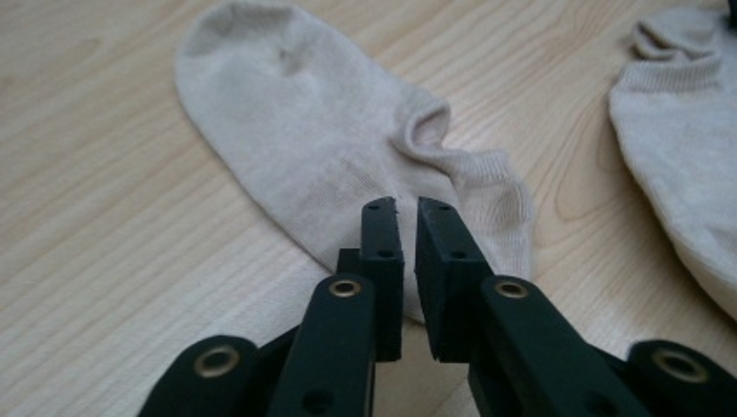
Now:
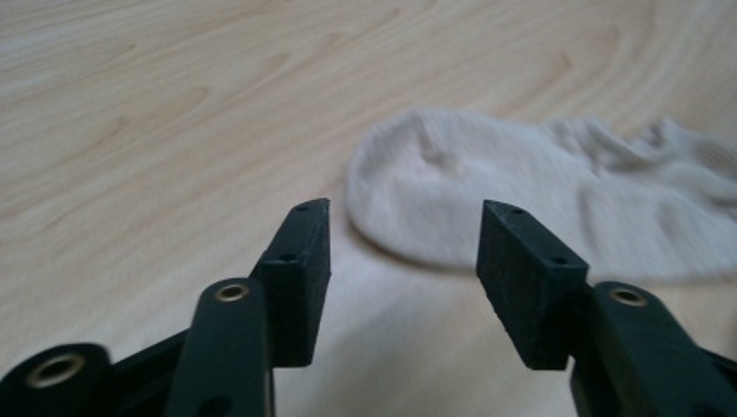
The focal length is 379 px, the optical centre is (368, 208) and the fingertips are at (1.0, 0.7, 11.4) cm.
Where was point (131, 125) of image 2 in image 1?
[17, 84]
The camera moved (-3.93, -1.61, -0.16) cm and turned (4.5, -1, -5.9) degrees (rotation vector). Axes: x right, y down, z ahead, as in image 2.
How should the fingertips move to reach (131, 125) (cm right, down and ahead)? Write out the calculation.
Match in image 1: (17, 84)
Lens distortion: small
With the camera's turn undone = (17, 84) rotated by (-4.5, 1, 5.9) degrees = (50, 84)
Shift in x = 50 - 131 = -81 px
Pixels from centre = 50 - 368 = -318 px
Depth = (focal length · move right - pixels from centre · move ahead) / shift = (379 · (-3.93) - (-318) · (-0.16)) / (-81) = (-1489.47 - 50.88) / (-81) = -1540.35 / (-81) = 19.0 cm
Right of the camera = (x - centre x) · depth / focal length = (131 - 368) · 19.0 / 379 = -11.9 cm
Down from the camera = (y - centre y) · depth / focal length = (125 - 208) · 19.0 / 379 = -4.2 cm
From the fingertips = (right, down, depth) - fingertips = (-11.9, -4.2, 19.0) - (1.0, 0.7, 11.4) = (-12.9, -4.9, 7.6) cm
Would the fingertips close on that exact spot? no
